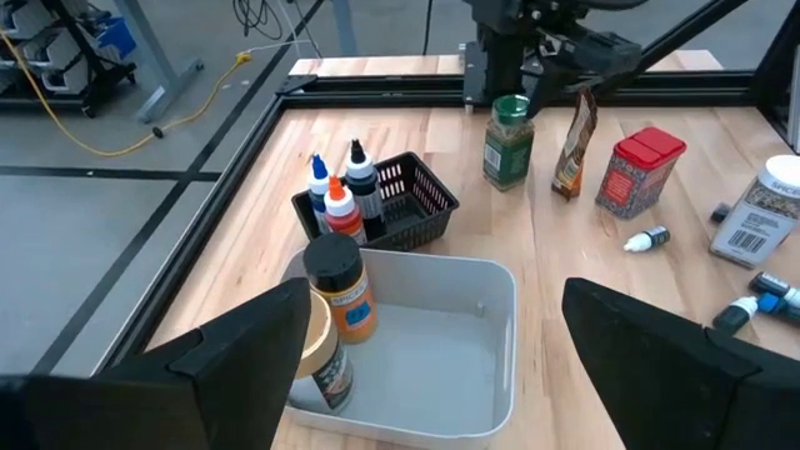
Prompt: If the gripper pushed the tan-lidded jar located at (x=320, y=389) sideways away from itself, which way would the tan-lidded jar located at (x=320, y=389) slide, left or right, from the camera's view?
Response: Left

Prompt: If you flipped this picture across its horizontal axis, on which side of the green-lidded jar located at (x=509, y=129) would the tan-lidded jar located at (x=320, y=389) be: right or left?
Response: Left

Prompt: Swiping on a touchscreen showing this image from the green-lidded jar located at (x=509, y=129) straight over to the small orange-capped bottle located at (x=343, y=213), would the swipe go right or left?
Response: Left

